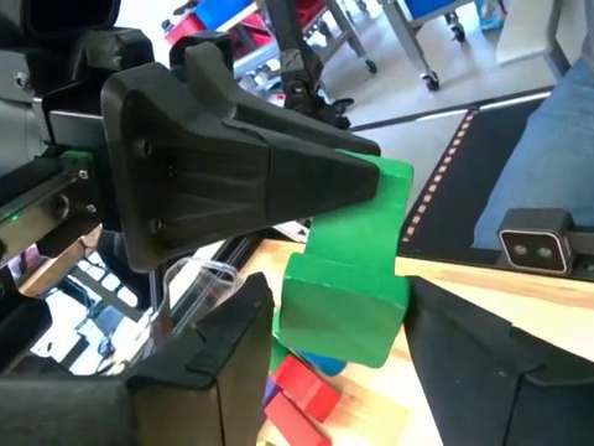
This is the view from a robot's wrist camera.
Q1. Between pixel [64, 35] and pixel [287, 418], what's closest to the camera? Use a full sentence.
A1. The nearer to the camera, of pixel [64, 35] and pixel [287, 418], is pixel [64, 35].

Q2. Is it the case that pixel [495, 76] lies farther from the camera than pixel [253, 415]? Write 1 for yes and 0 for no.
A2. 1

Q3. how far away is pixel [536, 131] from pixel [64, 35]
Use a full sentence.
A3. The distance from pixel [64, 35] to pixel [536, 131] is 746 mm.

Q4. What's the depth to pixel [146, 266]? Use a full sentence.
A4. Pixel [146, 266] has a depth from the camera of 122 mm.

Q5. Looking at this photo, what's the depth of pixel [478, 291]? Use a full sentence.
A5. The estimated depth of pixel [478, 291] from the camera is 347 mm.

